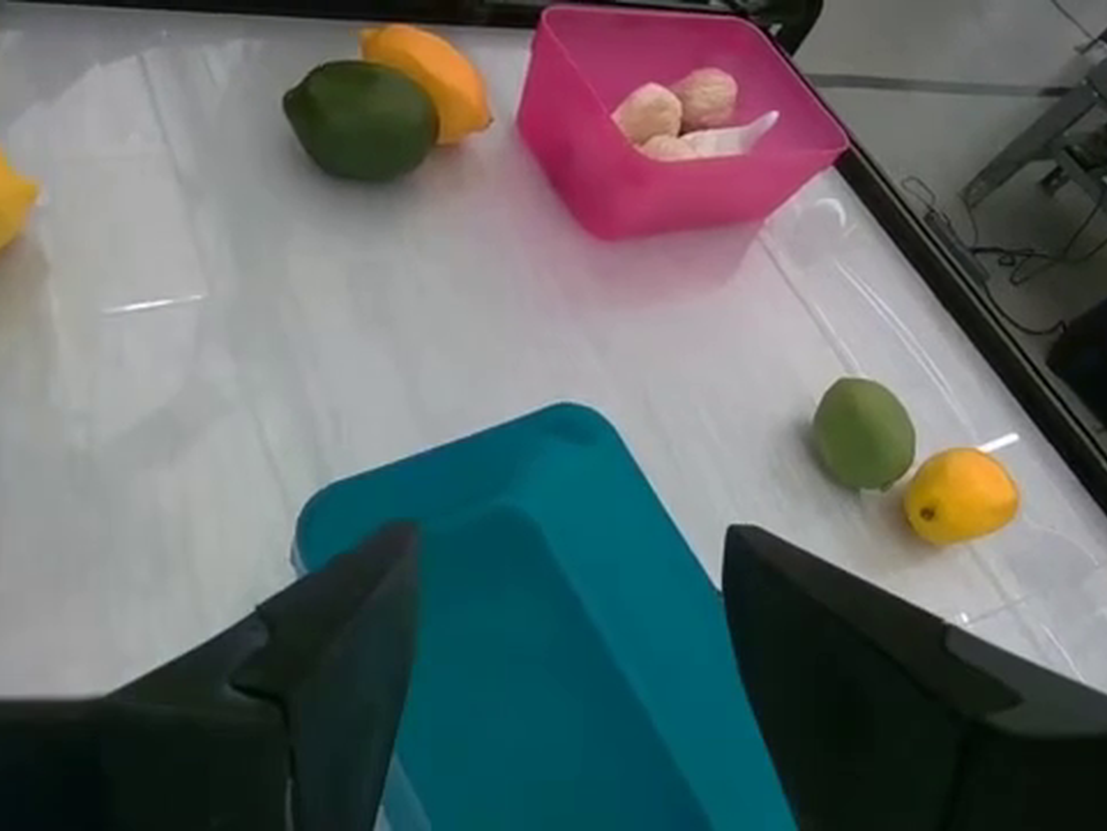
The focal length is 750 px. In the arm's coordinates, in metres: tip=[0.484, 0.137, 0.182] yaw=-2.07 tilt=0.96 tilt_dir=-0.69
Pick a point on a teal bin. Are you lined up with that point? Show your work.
Teal bin: at (540, 624)
Where the gripper would land if it went straight down: (394, 752)
Offset right in the picture ≈ 0.056 m
Offset up in the picture ≈ 0.051 m
Picture right, in the arm's axes = (cos(yaw), sin(yaw)) = (cos(-2.07), sin(-2.07)) = (-0.479, -0.878)
Picture up, in the arm's axes = (-sin(yaw), cos(yaw)) = (0.878, -0.479)
Move = offset right × picture right + offset up × picture up = 0.056 × (-0.479, -0.878) + 0.051 × (0.878, -0.479) = (0.018, -0.074) m
New position = tip + move = (0.484, 0.137) + (0.018, -0.074) = (0.502, 0.063) m
Length of the move = √(0.018² + (-0.074)²) = 0.076 m
Lined up (within 0.02 m)? 0.076 ≥ 0.02, so no
